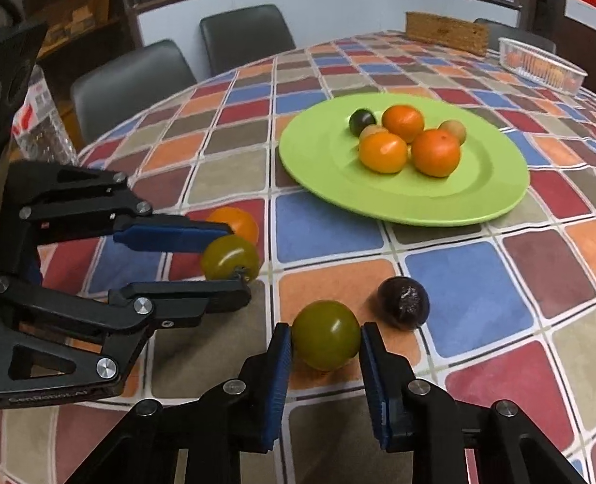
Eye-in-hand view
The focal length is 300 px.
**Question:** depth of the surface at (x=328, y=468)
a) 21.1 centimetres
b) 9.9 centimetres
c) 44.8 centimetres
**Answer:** b) 9.9 centimetres

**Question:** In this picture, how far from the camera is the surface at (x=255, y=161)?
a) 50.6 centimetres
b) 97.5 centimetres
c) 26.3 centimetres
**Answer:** c) 26.3 centimetres

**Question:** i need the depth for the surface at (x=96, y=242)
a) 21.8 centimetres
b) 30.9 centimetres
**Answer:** a) 21.8 centimetres

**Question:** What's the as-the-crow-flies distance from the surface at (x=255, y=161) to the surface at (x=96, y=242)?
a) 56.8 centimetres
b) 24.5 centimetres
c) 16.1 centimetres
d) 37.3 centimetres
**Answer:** c) 16.1 centimetres

